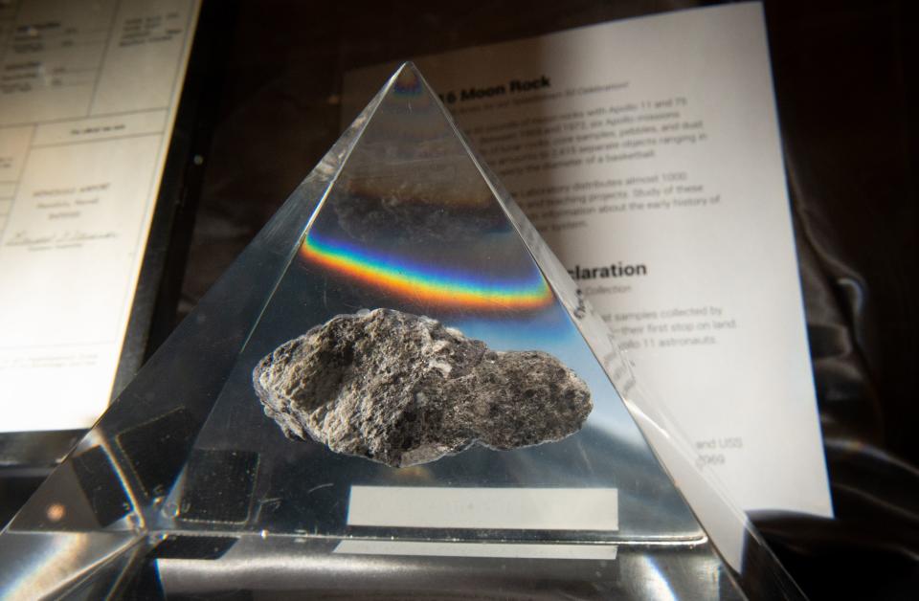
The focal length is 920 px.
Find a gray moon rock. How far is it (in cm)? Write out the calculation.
Pixel: (415, 389)
Edges: (252, 375), (591, 404)
Size in the image = √((591 - 252)² + (404 - 375)²) = 340 px
True size ≈ 8.0 cm
Distance = focal length × true size / size in the image = 920 × 8.0 / 340 = 21.6 cm
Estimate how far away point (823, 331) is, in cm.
29.5
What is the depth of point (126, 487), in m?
0.242
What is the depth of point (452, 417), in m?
0.215
